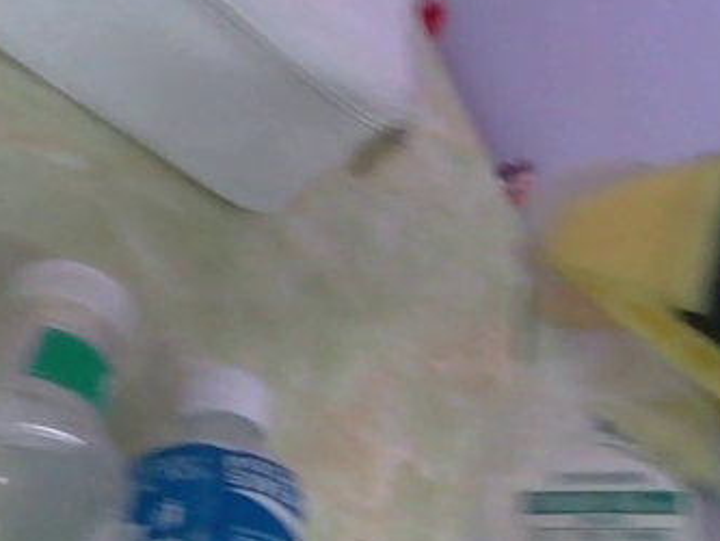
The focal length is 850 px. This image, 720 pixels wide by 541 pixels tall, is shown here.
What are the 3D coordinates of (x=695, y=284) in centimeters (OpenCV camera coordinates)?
(6.5, 0.3, 16.6)

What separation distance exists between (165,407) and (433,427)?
177mm

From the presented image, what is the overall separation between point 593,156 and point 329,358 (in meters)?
0.39

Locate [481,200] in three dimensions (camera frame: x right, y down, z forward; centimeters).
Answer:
(9.1, -5.2, 65.1)

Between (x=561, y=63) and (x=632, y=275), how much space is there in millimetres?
598

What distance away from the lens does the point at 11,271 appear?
30.7 centimetres

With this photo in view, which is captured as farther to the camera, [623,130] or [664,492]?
[623,130]

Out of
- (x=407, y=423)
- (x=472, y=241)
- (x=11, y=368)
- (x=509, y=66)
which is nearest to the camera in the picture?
(x=11, y=368)

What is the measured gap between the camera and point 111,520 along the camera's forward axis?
0.755ft

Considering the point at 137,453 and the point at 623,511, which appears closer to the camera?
the point at 623,511

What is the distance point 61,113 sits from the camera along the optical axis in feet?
1.20

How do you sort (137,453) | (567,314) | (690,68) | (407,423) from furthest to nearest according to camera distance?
1. (690,68)
2. (407,423)
3. (137,453)
4. (567,314)

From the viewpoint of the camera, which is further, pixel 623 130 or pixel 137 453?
pixel 623 130

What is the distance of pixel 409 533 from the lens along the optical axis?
0.40 metres

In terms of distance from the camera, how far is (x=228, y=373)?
30.2 cm

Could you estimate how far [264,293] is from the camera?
0.41 m

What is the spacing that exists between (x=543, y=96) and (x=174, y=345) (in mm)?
493

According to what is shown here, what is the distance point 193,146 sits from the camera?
38.8cm

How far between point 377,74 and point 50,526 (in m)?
0.25

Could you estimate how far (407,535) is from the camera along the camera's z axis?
0.40 meters

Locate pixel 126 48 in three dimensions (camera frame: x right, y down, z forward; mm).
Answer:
(-96, -90, 351)

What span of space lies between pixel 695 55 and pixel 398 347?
1.225 ft

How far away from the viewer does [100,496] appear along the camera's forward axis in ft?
0.74
